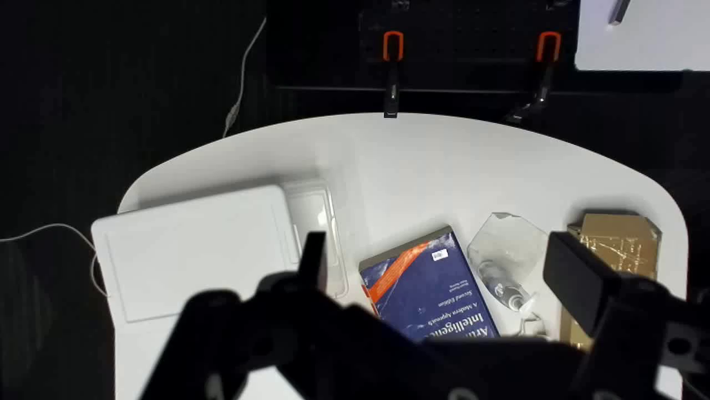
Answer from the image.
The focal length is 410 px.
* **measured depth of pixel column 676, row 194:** 150.2 cm.
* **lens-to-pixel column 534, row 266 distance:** 75.3 cm.
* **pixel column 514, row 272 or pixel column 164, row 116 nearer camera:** Pixel column 514, row 272.
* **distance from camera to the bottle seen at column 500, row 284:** 66.8 cm.
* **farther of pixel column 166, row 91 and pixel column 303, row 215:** Pixel column 166, row 91.
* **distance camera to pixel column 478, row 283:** 75.5 cm.
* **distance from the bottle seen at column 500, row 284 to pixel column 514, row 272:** 10.5 cm.
